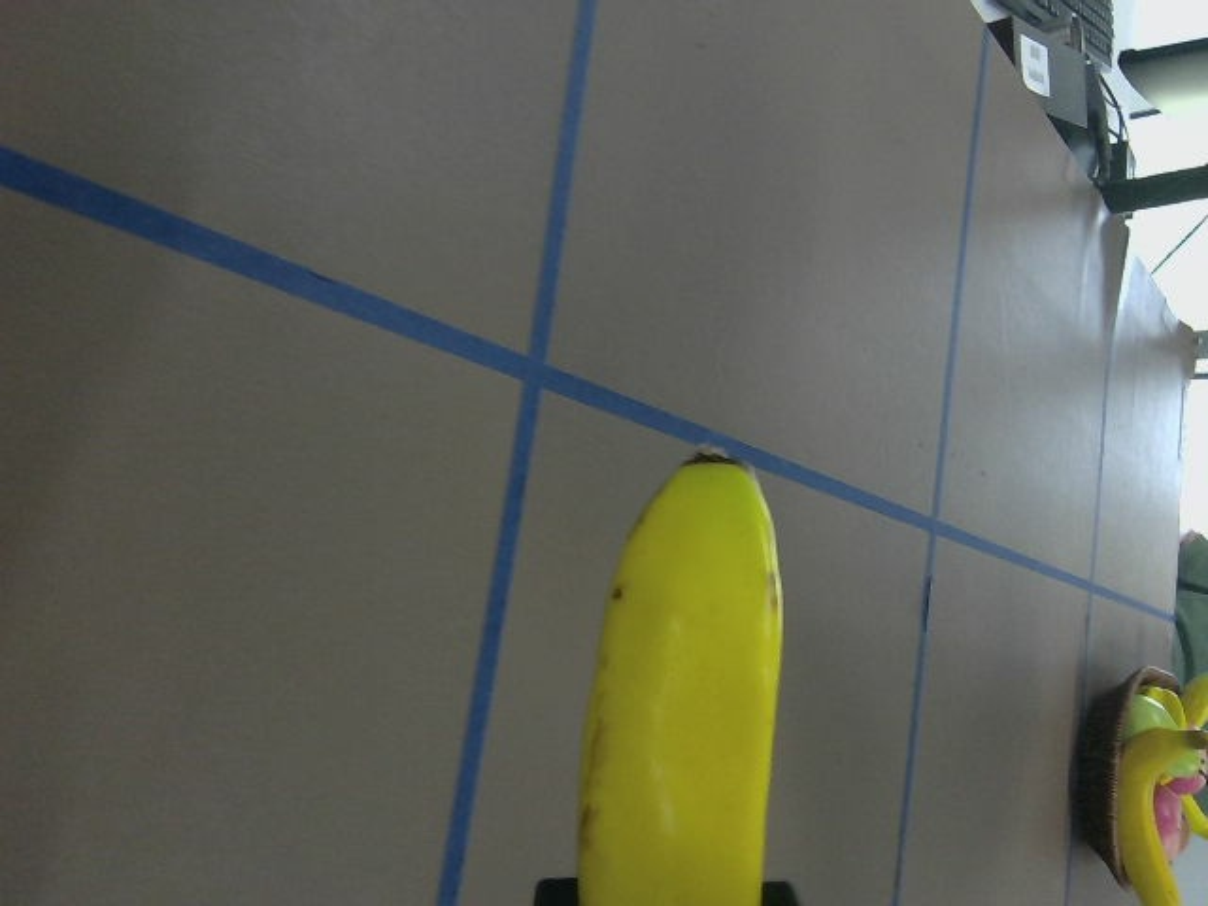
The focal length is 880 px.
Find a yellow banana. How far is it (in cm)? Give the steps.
Location: (682, 716)
Endpoints: (595, 674), (777, 690)
Apparent size = sqrt((777 - 595)^2 + (690 - 674)^2) = 183 px
Physical size: about 3.2 cm
Distance = focal length * physical size / apparent size = 880 * 3.2 / 183 = 15.4 cm
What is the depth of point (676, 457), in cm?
41.4
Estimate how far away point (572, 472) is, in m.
0.367
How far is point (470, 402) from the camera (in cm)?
33.0
